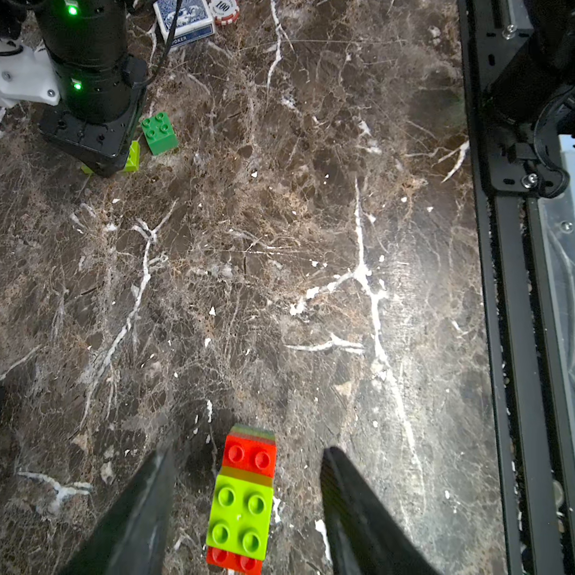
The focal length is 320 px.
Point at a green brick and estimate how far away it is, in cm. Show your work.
Location: (240, 510)
Opposite edges: (210, 511), (269, 521)
Span in the image = √((269 - 210)² + (521 - 511)²) = 60 px
True span ≈ 3.2 cm
Depth = focal length · true span / span in the image = 320 · 3.2 / 60 = 17.1 cm
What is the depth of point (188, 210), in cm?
35.2
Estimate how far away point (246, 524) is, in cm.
17.0
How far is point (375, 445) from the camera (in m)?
0.28
